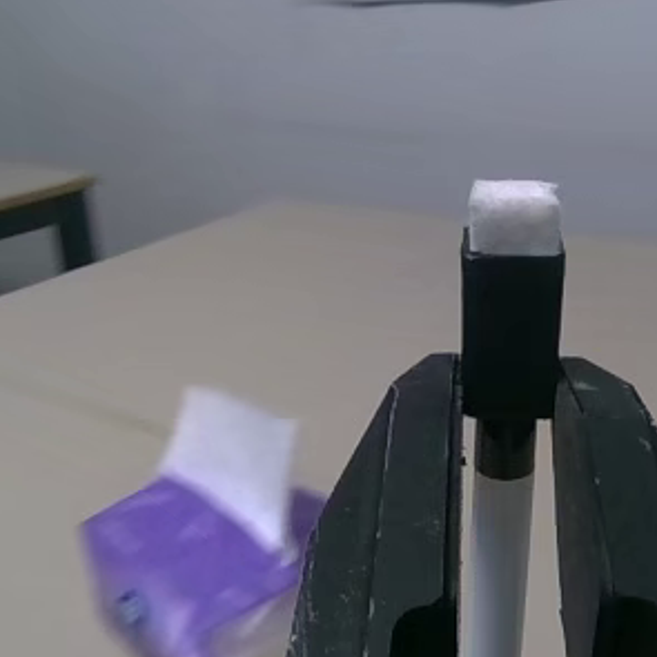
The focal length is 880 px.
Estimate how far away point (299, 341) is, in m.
0.765
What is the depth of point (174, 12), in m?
1.757
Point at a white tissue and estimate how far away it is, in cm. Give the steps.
Location: (232, 450)
Edges: (220, 508), (260, 408)
Span in pixels = √((260 - 220)² + (508 - 408)²) = 108 px
Real span ≈ 4.9 cm
Distance from the camera = focal length · real span / span in pixels = 880 · 4.9 / 108 = 39.9 cm
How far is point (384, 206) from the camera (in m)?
1.666
